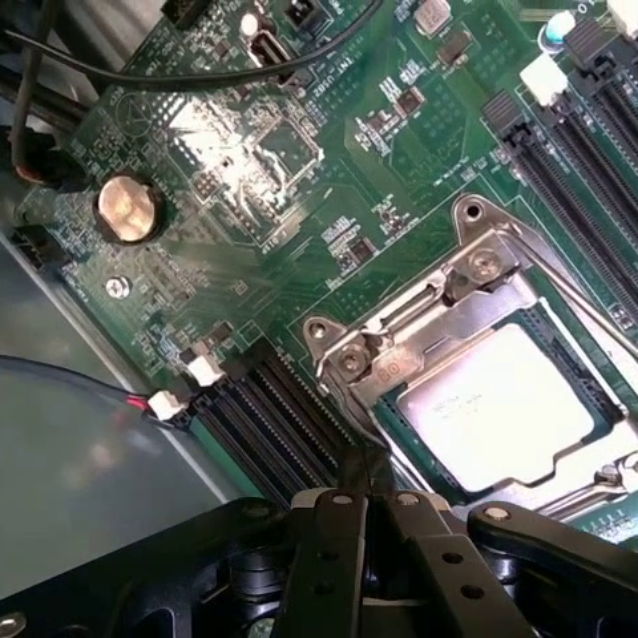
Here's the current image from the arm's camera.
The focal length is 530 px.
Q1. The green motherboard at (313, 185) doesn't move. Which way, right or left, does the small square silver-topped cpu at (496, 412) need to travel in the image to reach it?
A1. Left

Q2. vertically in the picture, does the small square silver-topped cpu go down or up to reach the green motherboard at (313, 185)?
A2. Up

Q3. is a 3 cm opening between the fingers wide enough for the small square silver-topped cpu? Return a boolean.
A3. False

